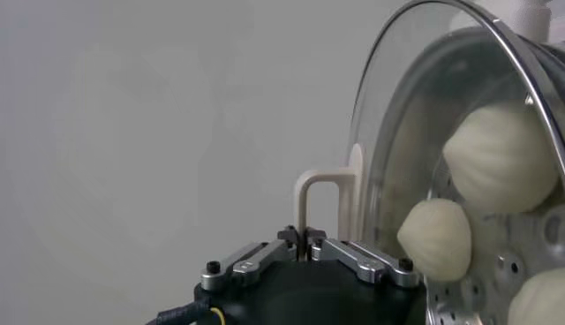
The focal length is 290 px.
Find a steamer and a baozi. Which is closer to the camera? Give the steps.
Steamer: pixel (520, 264), depth ≈ 19.9 cm
Baozi: pixel (503, 154), depth ≈ 17.7 cm
Comparison: 17.7 < 19.9
Closer: baozi
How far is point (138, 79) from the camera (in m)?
0.546
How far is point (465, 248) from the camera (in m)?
0.241
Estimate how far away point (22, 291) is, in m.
0.578
